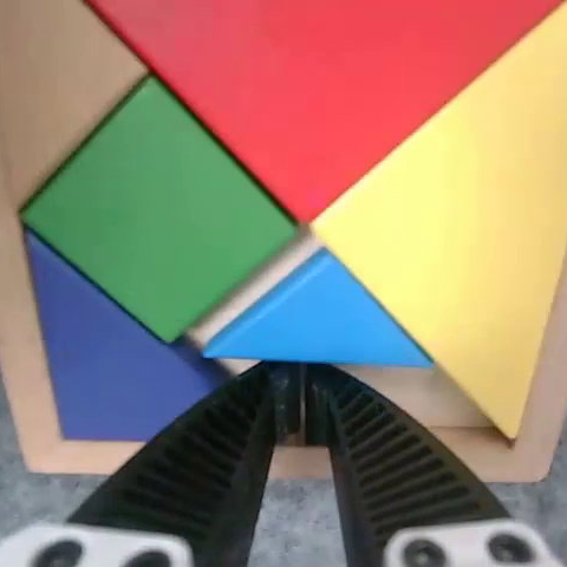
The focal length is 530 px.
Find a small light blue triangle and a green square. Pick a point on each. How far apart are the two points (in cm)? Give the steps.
Small light blue triangle: at (315, 320), depth ≈ 10.9 cm
Green square: at (162, 207), depth ≈ 9.9 cm
Difference in the image plane ≈ 3.5 cm
Depth difference = 10.9 - 9.9 = 1.0 cm
Distance = √(difference in the image plane² + depth difference²) = √(3.5² + 1.0²) = 3.6 cm
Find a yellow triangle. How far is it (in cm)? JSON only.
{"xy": [480, 236], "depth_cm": 10.2}
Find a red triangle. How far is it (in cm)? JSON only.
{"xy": [326, 83], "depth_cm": 9.1}
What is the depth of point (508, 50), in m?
0.09
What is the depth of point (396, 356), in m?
0.11
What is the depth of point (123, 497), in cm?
8.3
